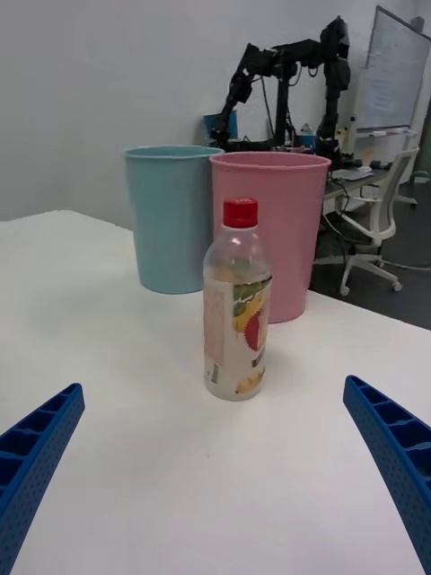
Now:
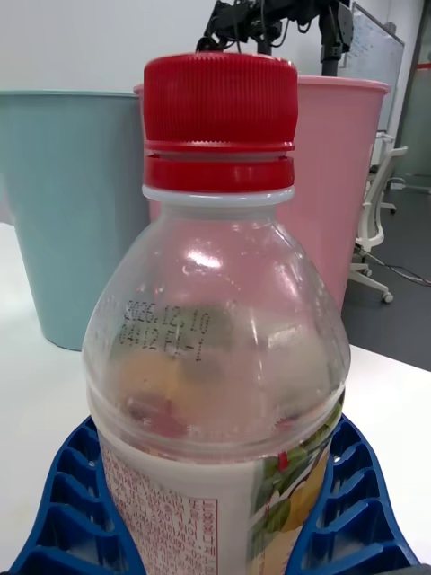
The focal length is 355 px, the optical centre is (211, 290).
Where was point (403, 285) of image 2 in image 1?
[413, 276]
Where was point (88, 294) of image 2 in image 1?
[174, 259]
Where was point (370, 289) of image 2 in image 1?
[381, 279]
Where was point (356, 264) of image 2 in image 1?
[370, 255]
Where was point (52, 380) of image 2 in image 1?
[154, 305]
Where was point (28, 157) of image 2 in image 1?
[150, 187]
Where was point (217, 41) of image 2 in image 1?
[247, 75]
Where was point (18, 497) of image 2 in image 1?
[154, 344]
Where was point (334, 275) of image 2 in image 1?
[302, 249]
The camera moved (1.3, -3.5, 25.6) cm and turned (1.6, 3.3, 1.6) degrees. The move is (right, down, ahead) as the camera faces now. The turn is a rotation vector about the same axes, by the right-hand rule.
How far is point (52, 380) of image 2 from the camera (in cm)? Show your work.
Same point in image 1: (154, 305)
Lens distortion: small
Corrected for the turn = (154, 305) rotated by (-1.6, -3.3, -1.6) degrees = (133, 317)
Disparity in x = 133 - 52 = 81 px
Pixels from centre = 133 - 211 = -78 px
Depth = (focal length · move right - pixels from centre · move ahead) / disparity = (355 · 1.3 - (-78) · 25.6) / 81 = (461.5 - (-1996.8)) / 81 = 2458.3 / 81 = 30.3 cm
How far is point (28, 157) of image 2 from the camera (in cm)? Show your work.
Same point in image 1: (150, 187)
Lens distortion: small
Corrected for the turn = (150, 187) rotated by (-1.6, -3.3, -1.6) degrees = (127, 199)
Disparity in x = 127 - 28 = 99 px
Pixels from centre = 127 - 211 = -84 px
Depth = (focal length · move right - pixels from centre · move ahead) / disparity = (355 · 1.3 - (-84) · 25.6) / 99 = (461.5 - (-2150.4)) / 99 = 2611.9 / 99 = 26.4 cm
